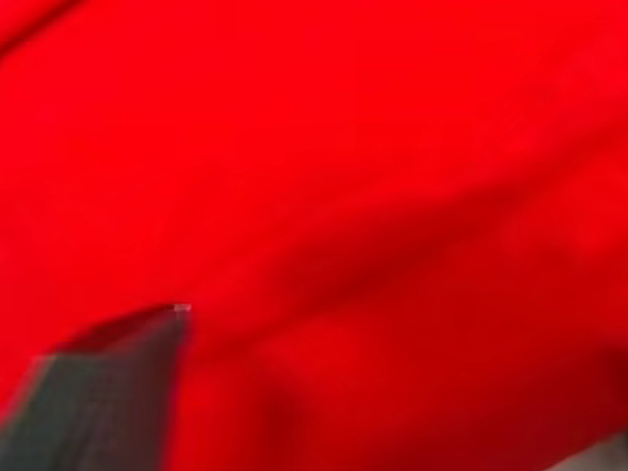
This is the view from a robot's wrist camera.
the point at (559,286) compared to the point at (353,27), nearer: the point at (559,286)
the point at (240,81) depth value: 13.1 centimeters
depth at the point at (567,226): 9.0 centimeters
the point at (104,423) camera range: 7.1 centimeters
the point at (402,222) depth from viewpoint: 10.0 centimeters
distance the point at (104,423) to the point at (353,27): 7.6 centimeters
Euclidean the point at (559,286)–the point at (402,222): 2.3 centimeters
distance from camera to the point at (512,0): 10.7 centimeters
